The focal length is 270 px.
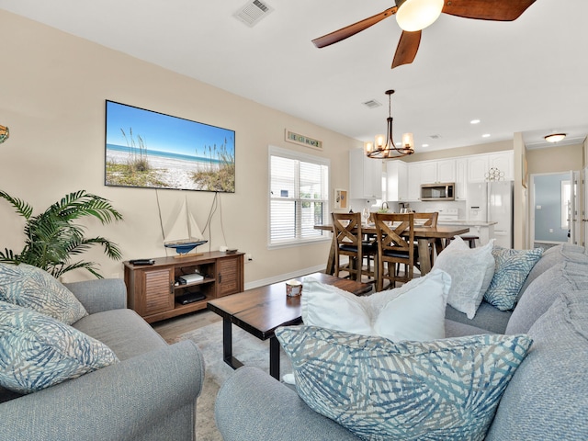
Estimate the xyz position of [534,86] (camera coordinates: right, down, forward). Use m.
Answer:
(2.97, -1.65, 3.39)

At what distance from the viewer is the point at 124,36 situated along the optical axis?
2.52 metres

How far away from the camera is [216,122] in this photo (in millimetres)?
3520

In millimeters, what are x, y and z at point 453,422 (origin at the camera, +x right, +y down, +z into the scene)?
(304, 385, 523)

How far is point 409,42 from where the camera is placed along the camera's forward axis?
2.09m

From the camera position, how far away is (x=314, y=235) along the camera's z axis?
5.09 m

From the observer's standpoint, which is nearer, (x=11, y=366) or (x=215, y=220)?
(x=11, y=366)

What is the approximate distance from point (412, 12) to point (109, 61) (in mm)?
2748

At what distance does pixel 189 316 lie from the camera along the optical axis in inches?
114

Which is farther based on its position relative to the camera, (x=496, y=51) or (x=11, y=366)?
(x=496, y=51)

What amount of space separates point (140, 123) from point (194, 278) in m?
1.73

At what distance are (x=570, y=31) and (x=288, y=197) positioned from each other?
3539mm

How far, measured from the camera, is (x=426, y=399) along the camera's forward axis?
0.52 metres

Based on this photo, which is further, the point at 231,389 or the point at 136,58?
the point at 136,58

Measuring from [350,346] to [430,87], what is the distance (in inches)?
151

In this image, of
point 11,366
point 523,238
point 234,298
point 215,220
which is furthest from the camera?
point 523,238

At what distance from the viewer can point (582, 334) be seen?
0.56 meters

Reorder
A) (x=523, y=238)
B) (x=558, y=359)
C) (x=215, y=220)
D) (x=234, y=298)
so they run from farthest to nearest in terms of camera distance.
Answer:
(x=523, y=238)
(x=215, y=220)
(x=234, y=298)
(x=558, y=359)

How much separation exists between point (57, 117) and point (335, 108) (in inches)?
132

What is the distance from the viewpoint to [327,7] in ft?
7.02

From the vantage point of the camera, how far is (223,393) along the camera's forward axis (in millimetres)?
806

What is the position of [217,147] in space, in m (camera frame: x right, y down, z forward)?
(-0.98, -0.93, 3.49)

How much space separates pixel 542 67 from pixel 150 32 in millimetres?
4009
